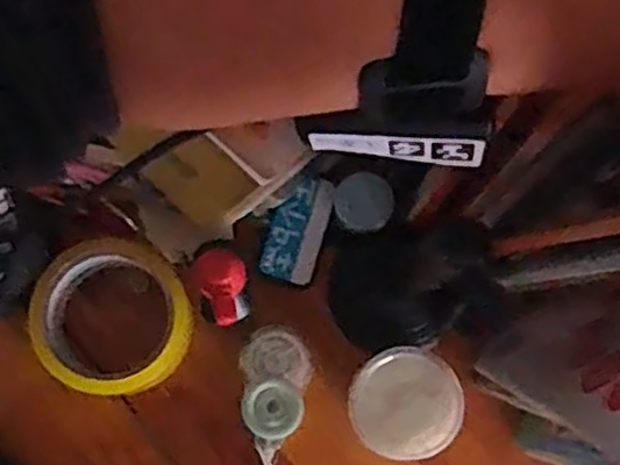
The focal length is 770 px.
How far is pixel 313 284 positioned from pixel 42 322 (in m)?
0.179

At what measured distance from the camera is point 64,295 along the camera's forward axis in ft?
1.651

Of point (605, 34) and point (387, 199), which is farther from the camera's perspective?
point (387, 199)

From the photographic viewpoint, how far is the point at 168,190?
1.599ft

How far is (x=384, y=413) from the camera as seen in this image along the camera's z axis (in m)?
0.467

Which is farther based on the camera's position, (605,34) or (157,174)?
(157,174)

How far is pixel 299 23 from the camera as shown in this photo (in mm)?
222

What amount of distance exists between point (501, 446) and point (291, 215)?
212mm

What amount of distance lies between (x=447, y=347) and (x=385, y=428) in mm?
81

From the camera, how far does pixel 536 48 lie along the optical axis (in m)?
0.221

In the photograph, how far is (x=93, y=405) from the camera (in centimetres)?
50.4

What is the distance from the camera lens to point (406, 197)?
52.3cm

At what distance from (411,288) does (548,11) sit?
1.030ft

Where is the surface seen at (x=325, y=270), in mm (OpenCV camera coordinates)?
(10, 26, 530)

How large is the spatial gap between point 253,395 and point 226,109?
0.303m

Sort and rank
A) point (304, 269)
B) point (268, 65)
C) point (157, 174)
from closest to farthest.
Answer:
point (268, 65) < point (157, 174) < point (304, 269)

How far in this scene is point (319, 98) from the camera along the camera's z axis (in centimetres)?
23.3

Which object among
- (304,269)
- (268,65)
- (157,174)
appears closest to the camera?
(268,65)

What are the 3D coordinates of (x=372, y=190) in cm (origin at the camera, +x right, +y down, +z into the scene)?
(4.3, -2.9, 52.9)

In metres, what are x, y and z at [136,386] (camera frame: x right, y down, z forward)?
(-0.114, 0.102, 0.507)

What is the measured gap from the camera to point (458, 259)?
1.659ft

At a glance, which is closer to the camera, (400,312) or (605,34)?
(605,34)

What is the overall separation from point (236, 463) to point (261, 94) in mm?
339
